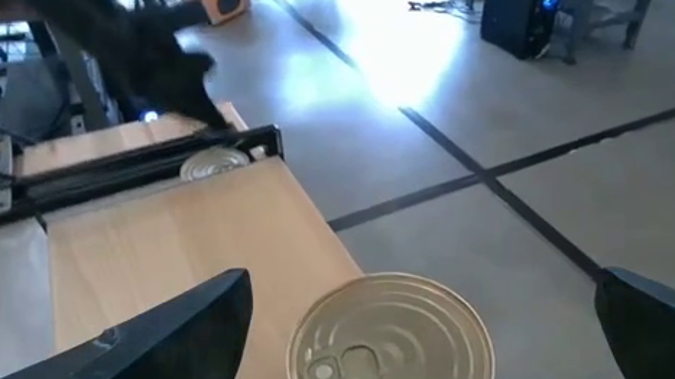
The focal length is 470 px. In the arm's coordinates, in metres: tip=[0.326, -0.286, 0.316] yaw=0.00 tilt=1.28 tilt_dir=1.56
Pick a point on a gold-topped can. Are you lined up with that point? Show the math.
Gold-topped can: pixel (390, 353)
Where the gripper would land if lowered straight down: below the picture
Offset right in the picture ~ -0.007 m
Offset up in the picture ~ 0.050 m
Picture right, in the arm's axes = (cos(yaw), sin(yaw)) = (cos(0.00), sin(0.00)) = (1.000, 0.000)
Picture up, in the arm's axes = (-sin(yaw), cos(yaw)) = (0.000, 1.000)
Move = offset right * picture right + offset up * picture up = -0.007 * (1.000, 0.000) + 0.050 * (0.000, 1.000) = (-0.007, 0.050) m
Goal = tip + move = (0.326, -0.286) + (-0.007, 0.050) = (0.319, -0.236) m
Distance to move = sqrt((-0.007)**2 + 0.050**2) = 0.050 m
Lined up (within 0.02 m)? 0.050 >= 0.02, so no
